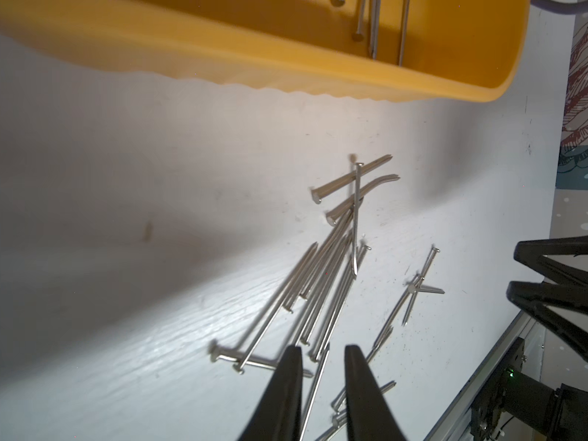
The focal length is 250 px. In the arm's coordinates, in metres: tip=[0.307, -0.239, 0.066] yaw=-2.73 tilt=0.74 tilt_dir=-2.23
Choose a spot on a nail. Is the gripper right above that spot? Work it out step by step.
Nail: at (334, 186)
Spot straight below the gripper: (266, 302)
Offset right in the image ≈ 0.046 m
Offset up in the image ≈ 0.058 m
Image right, in the arm's axes = (cos(yaw), sin(yaw)) = (cos(-2.73), sin(-2.73)) = (-0.916, -0.400)
Image up, in the arm's axes = (-sin(yaw), cos(yaw)) = (0.400, -0.916)
Move = offset right × image right + offset up × image up = 0.046 × (-0.916, -0.400) + 0.058 × (0.400, -0.916) = (-0.019, -0.072) m
Goal = tip + move = (0.307, -0.239) + (-0.019, -0.072) = (0.288, -0.311) m
Length of the move = √((-0.019)² + (-0.072)²) = 0.074 m
Lined up (within 0.02 m)? 0.074 ≥ 0.02, so no
